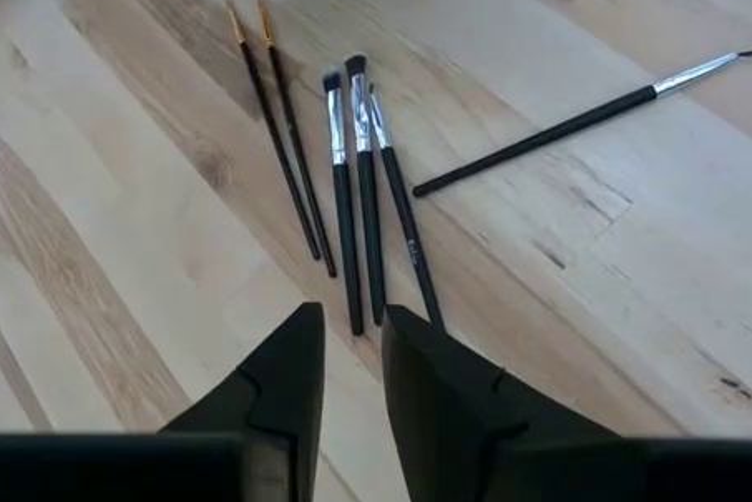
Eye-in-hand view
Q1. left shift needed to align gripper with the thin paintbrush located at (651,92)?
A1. No

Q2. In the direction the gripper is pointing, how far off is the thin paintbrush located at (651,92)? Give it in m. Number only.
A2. 0.130

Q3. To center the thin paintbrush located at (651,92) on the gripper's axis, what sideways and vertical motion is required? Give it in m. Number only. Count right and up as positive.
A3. (0.132, 0.033)

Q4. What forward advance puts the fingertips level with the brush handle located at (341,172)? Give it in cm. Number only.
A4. 16.7

